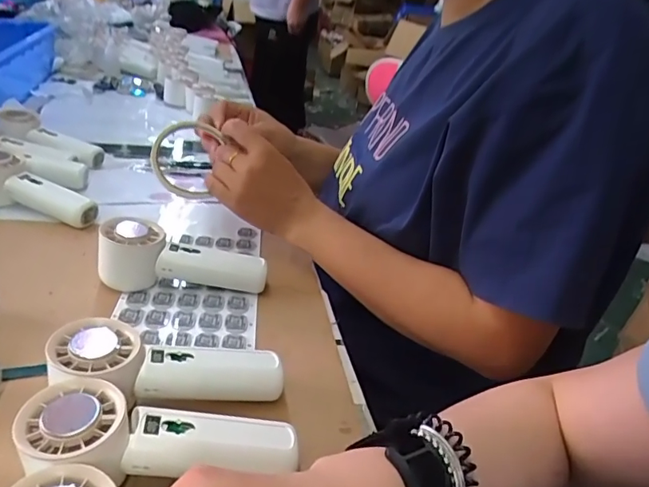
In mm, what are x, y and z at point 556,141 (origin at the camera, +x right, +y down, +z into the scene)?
(172, -76, 380)

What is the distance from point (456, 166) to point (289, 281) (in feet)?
0.672

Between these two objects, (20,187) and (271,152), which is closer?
(271,152)

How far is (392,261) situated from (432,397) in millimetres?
161

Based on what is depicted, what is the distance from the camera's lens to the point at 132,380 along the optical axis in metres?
0.336

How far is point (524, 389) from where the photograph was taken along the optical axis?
1.190ft

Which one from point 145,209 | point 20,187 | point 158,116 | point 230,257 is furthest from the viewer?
point 158,116

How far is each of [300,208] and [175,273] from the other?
13.9 cm

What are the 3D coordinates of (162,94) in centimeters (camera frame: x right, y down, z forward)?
(-33.6, -30.8, 102.9)

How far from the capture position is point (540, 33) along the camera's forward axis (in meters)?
0.396

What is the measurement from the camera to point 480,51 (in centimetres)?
46.0

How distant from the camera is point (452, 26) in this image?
49.7 centimetres

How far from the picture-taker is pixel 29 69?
1.043 m

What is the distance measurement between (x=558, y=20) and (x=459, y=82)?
0.307 feet

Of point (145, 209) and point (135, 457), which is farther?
point (145, 209)

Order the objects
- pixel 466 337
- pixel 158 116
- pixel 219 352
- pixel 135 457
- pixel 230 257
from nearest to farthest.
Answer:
pixel 135 457
pixel 219 352
pixel 466 337
pixel 230 257
pixel 158 116

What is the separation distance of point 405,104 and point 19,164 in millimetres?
445

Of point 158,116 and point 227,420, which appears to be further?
point 158,116

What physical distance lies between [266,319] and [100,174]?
38.3 centimetres

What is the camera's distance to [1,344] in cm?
39.8

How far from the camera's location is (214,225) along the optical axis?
0.634 meters

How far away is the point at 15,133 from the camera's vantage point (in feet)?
2.166

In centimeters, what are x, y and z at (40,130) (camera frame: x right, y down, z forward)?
(-39.6, -15.7, 68.6)
